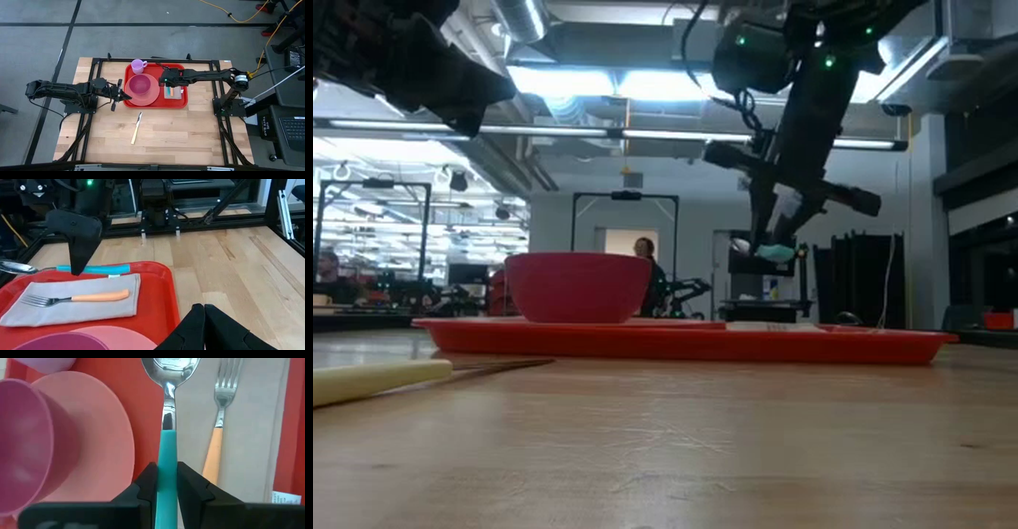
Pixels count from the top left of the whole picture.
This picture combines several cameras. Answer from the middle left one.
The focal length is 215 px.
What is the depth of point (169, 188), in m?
0.61
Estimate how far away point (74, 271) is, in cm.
32.8
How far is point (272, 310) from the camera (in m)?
0.39
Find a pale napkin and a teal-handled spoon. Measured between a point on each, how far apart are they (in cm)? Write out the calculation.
Pale napkin: at (69, 306), depth: about 40.9 cm
Teal-handled spoon: at (93, 269), depth: about 49.0 cm
Gap across the image: about 7.4 cm
Depth gap = 49.0 - 40.9 = 8.1 cm
Distance = sqrt(gap across the image^2 + depth gap^2) = sqrt(7.4^2 + 8.1^2) = 11.0 cm
